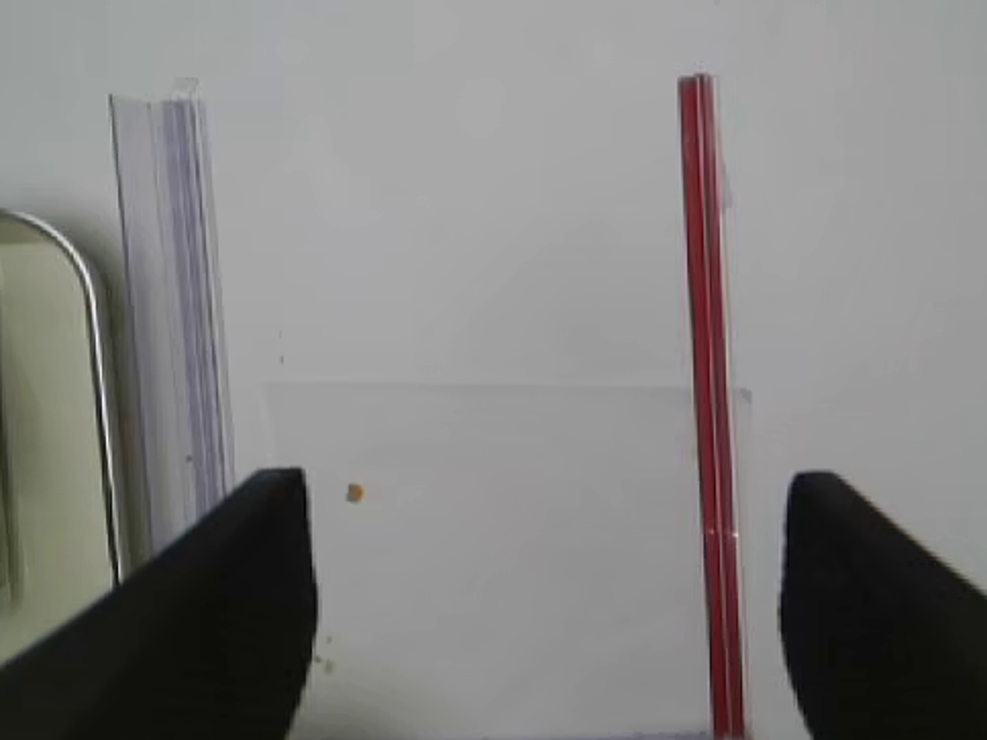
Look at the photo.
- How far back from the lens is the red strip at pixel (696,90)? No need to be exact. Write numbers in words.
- thirty-one centimetres
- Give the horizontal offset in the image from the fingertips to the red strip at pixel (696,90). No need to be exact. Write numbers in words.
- right five centimetres
